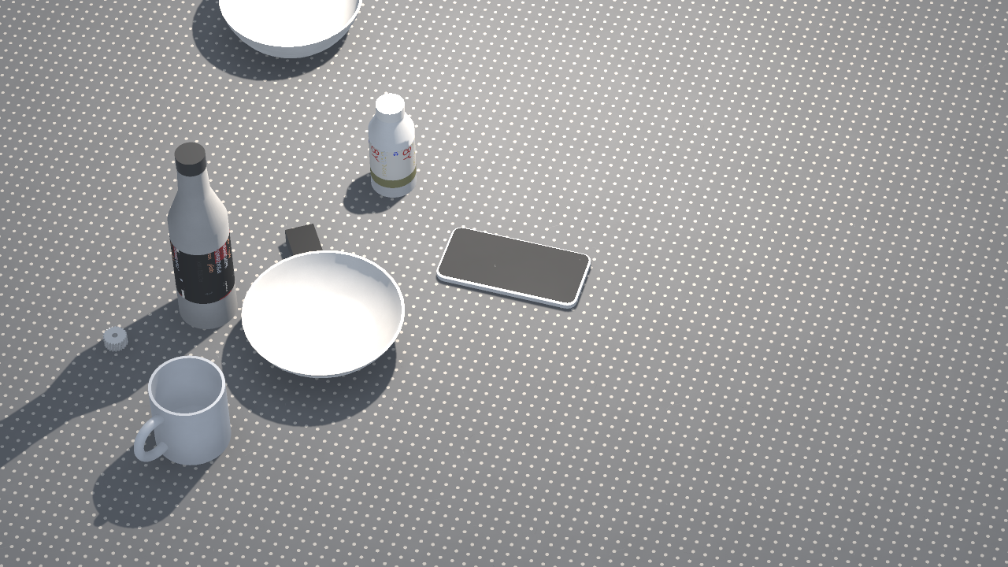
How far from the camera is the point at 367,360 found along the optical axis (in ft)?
10.450

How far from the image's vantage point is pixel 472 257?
129.40 inches

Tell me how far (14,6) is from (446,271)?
0.630m

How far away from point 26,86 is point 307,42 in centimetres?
31.5

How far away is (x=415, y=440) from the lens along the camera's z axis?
314.2 cm

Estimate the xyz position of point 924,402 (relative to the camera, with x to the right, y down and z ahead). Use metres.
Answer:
(0.420, 0.118, 3.169)

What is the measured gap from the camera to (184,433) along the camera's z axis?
3085 mm

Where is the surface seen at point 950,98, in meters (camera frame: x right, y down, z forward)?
(0.484, -0.200, 3.441)

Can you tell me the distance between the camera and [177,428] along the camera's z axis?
3081 mm

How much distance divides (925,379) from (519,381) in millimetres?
408

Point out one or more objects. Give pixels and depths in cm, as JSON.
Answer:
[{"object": "bottle", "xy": [201, 245], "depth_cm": 313.9}, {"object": "phone", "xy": [513, 268], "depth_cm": 327.7}]

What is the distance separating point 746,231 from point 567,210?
0.189 m

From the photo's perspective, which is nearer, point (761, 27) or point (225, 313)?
point (225, 313)

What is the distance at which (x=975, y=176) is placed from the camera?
3.366 m

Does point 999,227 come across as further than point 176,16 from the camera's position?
No

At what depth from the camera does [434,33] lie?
351.1cm

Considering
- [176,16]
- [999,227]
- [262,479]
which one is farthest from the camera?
[176,16]

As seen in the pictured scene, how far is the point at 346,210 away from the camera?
334.1cm
